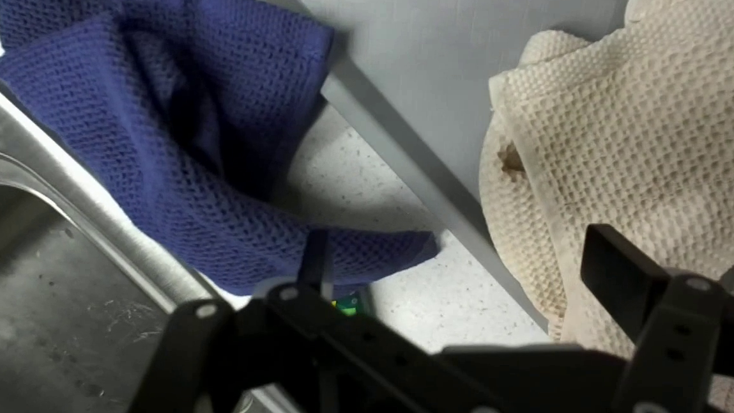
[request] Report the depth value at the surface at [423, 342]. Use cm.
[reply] 32.4 cm
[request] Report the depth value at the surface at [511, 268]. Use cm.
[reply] 25.2 cm
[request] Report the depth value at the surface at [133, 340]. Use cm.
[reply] 54.3 cm
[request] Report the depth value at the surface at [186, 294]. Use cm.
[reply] 33.1 cm
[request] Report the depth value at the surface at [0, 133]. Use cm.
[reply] 28.9 cm
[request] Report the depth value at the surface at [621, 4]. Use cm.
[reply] 21.7 cm
